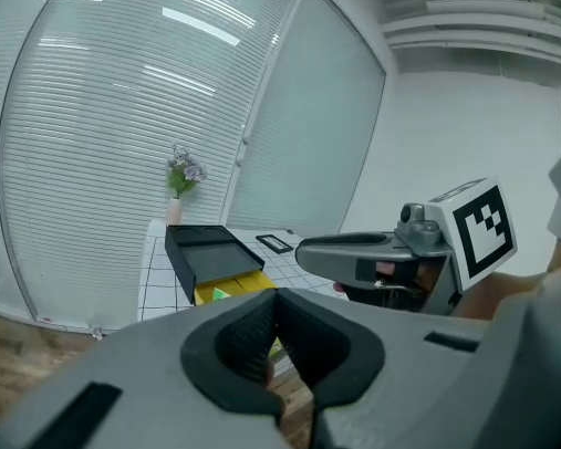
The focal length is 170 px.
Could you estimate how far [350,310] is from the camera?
0.07 metres

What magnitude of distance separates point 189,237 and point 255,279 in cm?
22.8

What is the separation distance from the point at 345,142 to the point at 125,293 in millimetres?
1667

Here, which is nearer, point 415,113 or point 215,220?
point 215,220

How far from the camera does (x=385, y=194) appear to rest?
121.6cm

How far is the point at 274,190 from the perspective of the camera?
3.059ft

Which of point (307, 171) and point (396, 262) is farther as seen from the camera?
point (307, 171)

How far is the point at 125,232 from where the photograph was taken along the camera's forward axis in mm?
553

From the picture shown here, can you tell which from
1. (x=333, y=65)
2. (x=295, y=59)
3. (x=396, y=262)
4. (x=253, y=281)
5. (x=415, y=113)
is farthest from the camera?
(x=415, y=113)

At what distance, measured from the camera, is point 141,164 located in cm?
50.1

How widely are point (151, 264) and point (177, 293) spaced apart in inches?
5.12

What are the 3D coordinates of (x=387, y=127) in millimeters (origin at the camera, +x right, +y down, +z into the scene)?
(945, -819, 1174)

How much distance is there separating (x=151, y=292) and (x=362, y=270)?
41.1cm

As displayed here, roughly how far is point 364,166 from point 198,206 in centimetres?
135.4

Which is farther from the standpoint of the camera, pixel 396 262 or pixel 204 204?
pixel 204 204

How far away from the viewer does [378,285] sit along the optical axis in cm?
11.8

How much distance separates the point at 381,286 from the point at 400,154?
1.47 metres

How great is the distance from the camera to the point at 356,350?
4.6 cm

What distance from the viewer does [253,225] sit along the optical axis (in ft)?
3.10

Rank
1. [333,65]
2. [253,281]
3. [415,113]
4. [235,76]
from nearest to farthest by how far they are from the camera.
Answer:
[253,281] < [235,76] < [333,65] < [415,113]

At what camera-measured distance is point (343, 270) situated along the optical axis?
130 millimetres

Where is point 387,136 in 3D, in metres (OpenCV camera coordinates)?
(0.930, -0.733, 1.181)

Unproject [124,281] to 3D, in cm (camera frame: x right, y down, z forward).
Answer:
(-74.5, 29.5, 60.9)
